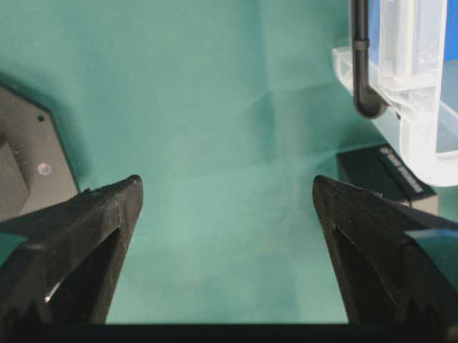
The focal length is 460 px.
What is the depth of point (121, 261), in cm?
14.7
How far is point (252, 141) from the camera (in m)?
0.407
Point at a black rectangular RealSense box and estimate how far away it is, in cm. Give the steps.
Location: (374, 168)
Opposite edges: (341, 153), (433, 189)
Span in the image = sqrt((433 - 341)**2 + (189 - 153)**2) = 99 px
True span ~ 8.8 cm
Distance from the camera = focal length * true span / span in the image = 460 * 8.8 / 99 = 40.9 cm
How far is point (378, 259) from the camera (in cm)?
10.6
